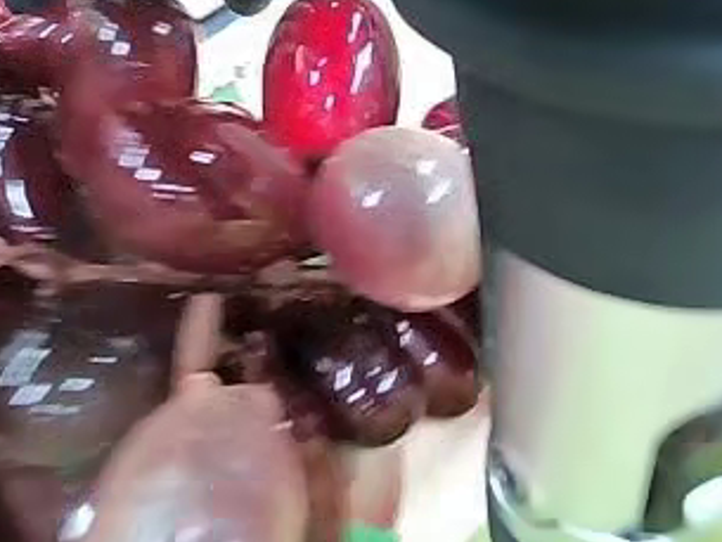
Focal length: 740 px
Question: Of the two, pixel (548, 493) and pixel (476, 386), which is closest to the camera?
Answer: Closer: pixel (548, 493)

Question: What is the depth value of pixel (529, 166)?
Answer: Pixel (529, 166) sits about 64 mm away.

Question: Work out which of pixel (512, 237) and pixel (334, 538) is closer to the camera.
Answer: Pixel (512, 237) is nearer the lens.

Question: what depth is pixel (543, 299) at
Answer: I'd estimate 72 mm.

